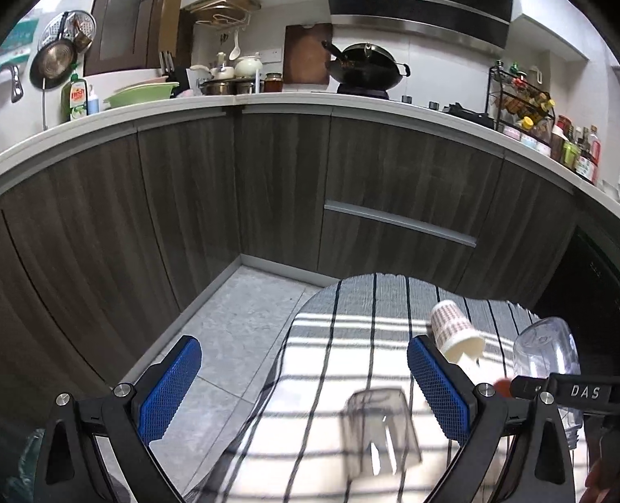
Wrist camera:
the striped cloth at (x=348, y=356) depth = 12.1 inches
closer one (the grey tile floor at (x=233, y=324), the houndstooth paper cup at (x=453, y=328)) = the houndstooth paper cup
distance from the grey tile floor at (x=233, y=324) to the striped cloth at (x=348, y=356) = 28.3 inches
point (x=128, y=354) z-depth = 22.6 inches
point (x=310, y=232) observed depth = 38.7 inches
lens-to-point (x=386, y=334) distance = 13.5 inches
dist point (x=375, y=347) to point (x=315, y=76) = 52.4 inches
